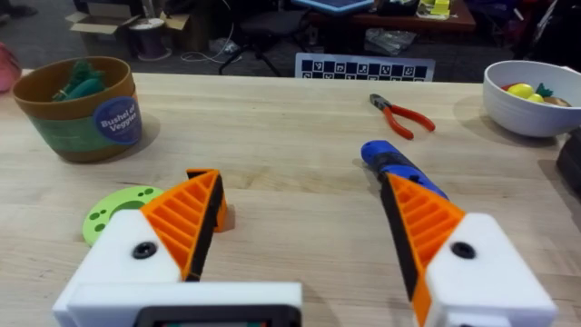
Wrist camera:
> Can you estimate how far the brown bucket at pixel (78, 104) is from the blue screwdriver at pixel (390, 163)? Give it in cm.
Estimated: 37.2 cm.
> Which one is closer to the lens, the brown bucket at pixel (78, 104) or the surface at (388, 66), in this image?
Should be the brown bucket at pixel (78, 104).
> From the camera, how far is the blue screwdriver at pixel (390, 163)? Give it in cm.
Around 39.4 cm.
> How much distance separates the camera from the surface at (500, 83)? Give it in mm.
Approximately 530 mm.
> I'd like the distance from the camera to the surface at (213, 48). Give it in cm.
About 328.1 cm.
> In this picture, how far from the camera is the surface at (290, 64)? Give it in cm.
Roughly 285.6 cm from the viewpoint.
